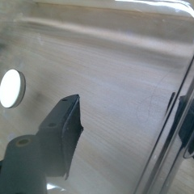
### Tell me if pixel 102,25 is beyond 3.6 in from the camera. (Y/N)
Y.

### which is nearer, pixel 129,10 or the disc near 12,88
Pixel 129,10.

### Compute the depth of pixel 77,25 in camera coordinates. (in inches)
8.0 in.

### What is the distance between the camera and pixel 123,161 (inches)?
4.6 in.

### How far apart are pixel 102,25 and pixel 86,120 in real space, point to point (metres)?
0.100 m.

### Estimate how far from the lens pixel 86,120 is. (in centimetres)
14.7 cm.

